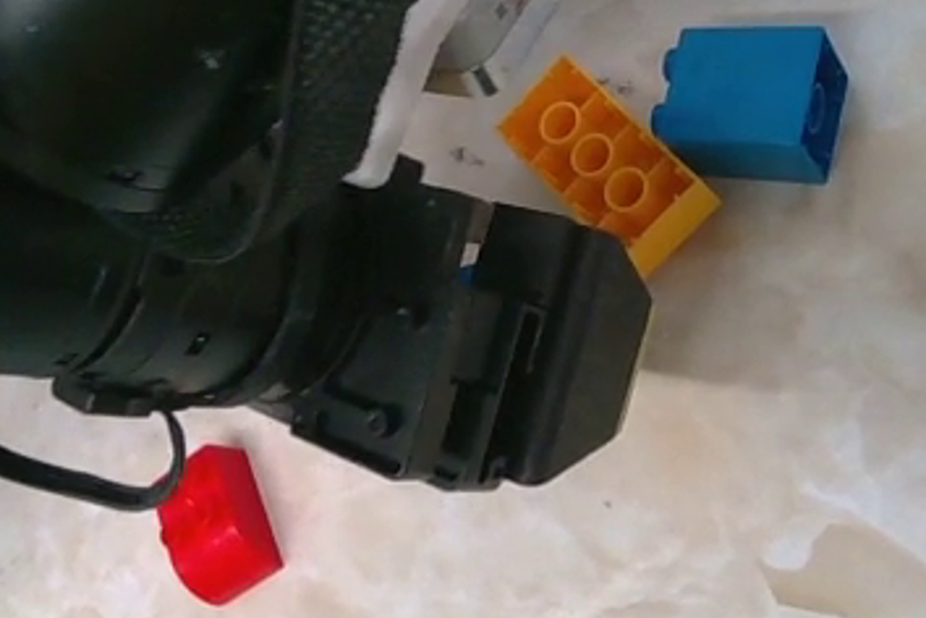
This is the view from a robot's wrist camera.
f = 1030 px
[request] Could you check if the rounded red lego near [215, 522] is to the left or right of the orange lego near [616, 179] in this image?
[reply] left
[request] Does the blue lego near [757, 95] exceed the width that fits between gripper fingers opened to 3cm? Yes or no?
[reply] Yes.
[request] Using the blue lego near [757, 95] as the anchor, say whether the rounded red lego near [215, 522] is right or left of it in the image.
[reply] left
